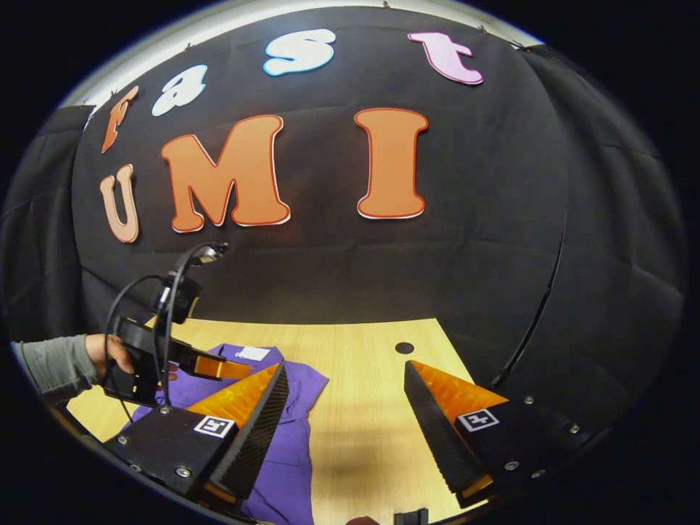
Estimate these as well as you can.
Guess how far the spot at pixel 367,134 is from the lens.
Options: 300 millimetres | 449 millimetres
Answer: 449 millimetres
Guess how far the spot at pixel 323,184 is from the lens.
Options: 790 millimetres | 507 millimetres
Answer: 507 millimetres
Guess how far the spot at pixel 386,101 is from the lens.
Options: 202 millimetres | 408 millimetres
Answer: 408 millimetres
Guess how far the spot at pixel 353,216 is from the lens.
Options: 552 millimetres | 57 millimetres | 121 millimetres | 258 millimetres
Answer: 552 millimetres
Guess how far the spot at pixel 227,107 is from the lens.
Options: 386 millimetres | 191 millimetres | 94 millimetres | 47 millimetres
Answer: 386 millimetres
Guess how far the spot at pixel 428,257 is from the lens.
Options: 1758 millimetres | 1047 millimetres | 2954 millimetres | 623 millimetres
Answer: 623 millimetres
